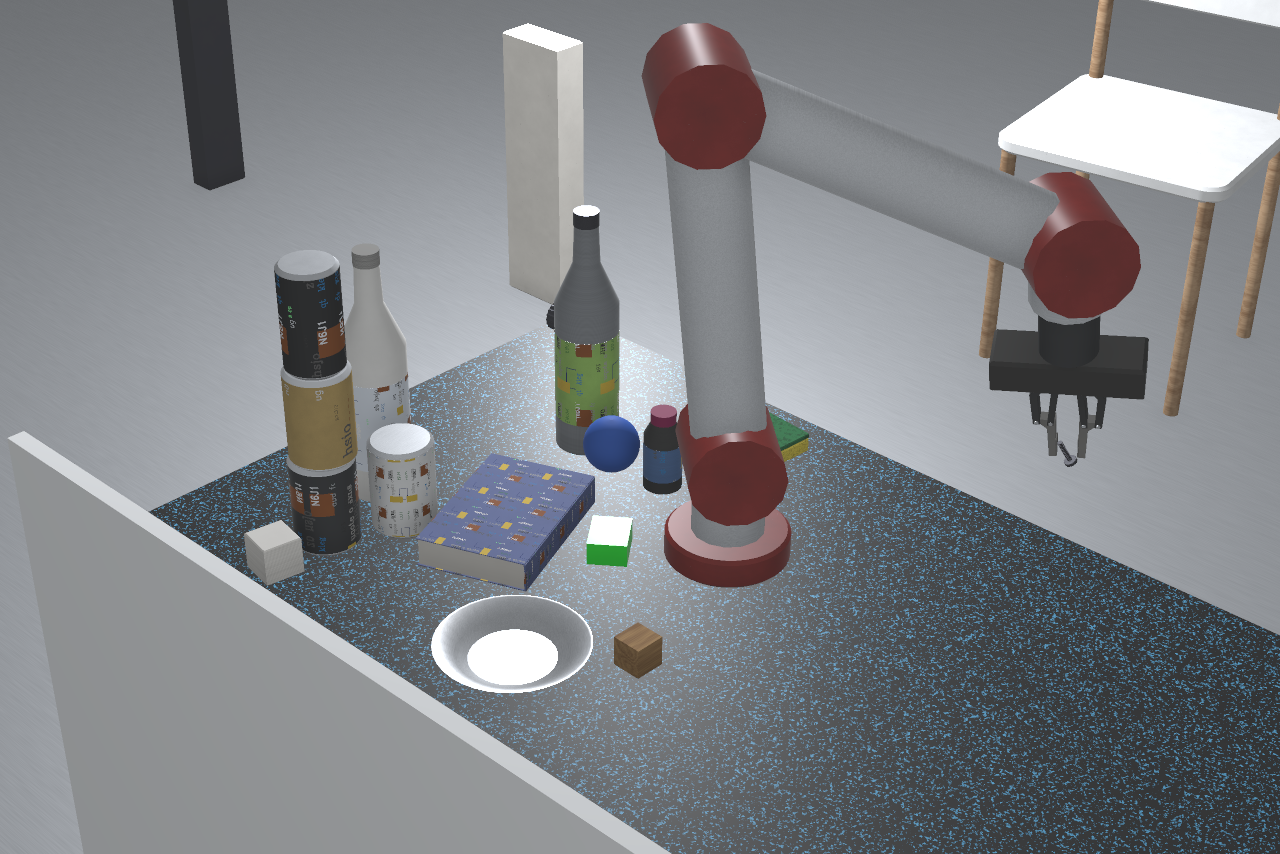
how far away is the book near (506, 521) from the camera in this shot 2.12 m
how far away is the ball near (611, 444) from the camera in this shot 2.24 m
how far away is the can near (402, 479) from the camera in this shot 2.11 m
how far away is the surface at (650, 194) from the camera in this shot 4.45 m
how far away is the surface at (217, 61) from the camera in this shot 4.32 m
how far away is the surface at (484, 383) from the camera in this shot 2.46 m
What's farther from the viewpoint: the surface at (354, 535) or the surface at (347, 304)? The surface at (347, 304)
